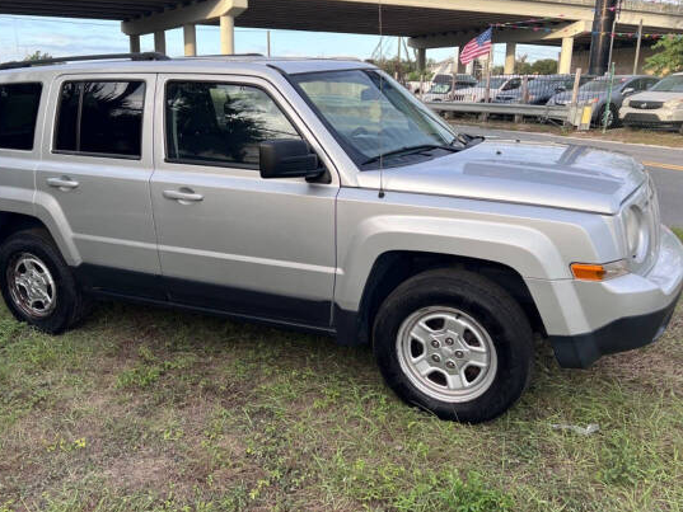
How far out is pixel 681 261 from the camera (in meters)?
3.63

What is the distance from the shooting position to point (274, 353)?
169 inches

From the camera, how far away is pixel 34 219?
15.2 feet

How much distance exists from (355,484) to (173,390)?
138 cm

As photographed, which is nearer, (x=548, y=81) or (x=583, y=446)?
(x=583, y=446)

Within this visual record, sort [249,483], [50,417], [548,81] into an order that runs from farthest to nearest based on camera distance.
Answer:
[548,81]
[50,417]
[249,483]

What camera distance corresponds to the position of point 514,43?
53601mm

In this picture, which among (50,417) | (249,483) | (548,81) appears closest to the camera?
(249,483)

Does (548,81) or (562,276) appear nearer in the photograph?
(562,276)

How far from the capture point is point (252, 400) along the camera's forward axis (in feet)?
12.2

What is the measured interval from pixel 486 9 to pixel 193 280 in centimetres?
4193

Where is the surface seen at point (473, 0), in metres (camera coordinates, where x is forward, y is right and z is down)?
(40.68, 8.10, -15.69)

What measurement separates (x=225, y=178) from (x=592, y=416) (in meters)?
2.34

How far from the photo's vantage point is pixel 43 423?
350 cm

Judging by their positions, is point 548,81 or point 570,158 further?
point 548,81

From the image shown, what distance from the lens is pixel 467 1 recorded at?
40.5 m

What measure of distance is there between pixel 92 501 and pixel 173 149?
2003mm

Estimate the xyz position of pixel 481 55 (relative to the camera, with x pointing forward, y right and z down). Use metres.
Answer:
(20.50, 4.31, -6.20)

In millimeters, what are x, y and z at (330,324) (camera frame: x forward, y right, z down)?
(3636, -64, 376)

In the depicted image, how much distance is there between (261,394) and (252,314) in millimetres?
464

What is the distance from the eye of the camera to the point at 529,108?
2055cm

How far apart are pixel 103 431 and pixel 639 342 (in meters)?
2.69

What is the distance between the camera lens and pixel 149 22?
4361 cm
